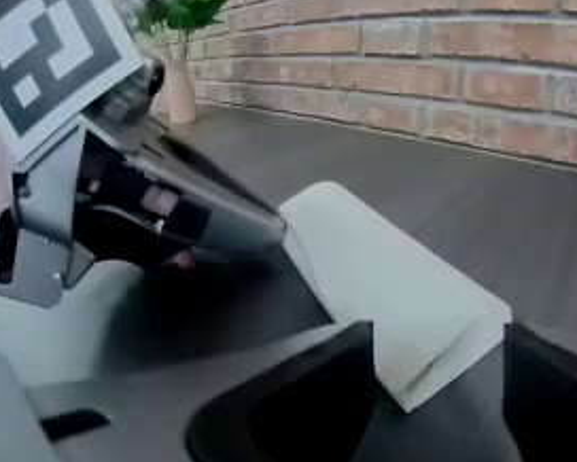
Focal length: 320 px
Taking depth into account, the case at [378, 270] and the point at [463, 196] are 15.2 centimetres apart.
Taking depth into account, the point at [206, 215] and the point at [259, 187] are 16.2 centimetres apart.
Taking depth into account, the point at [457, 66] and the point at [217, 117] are 52.8 centimetres apart.
